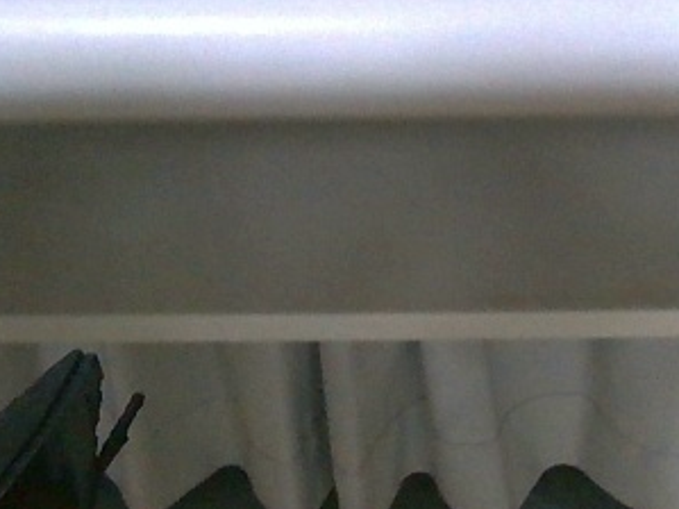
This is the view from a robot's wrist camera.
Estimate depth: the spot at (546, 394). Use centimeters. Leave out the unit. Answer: 87.1
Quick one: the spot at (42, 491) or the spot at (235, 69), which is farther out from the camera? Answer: spot at (235, 69)
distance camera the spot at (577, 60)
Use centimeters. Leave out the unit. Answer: 19.5
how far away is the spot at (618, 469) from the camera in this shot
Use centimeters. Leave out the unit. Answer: 87.7
